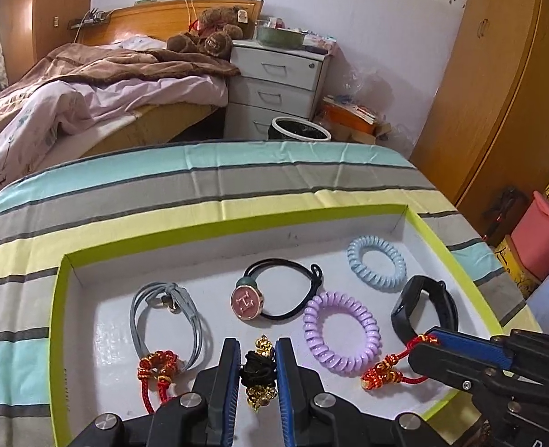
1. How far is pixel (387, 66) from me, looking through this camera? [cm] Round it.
129 cm
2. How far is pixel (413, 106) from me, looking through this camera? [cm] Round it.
138 cm
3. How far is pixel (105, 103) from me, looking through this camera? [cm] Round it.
65 cm
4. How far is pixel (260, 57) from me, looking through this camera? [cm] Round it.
105 cm
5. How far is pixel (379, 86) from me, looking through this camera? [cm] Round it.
137 cm
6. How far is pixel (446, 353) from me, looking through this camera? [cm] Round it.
11 cm
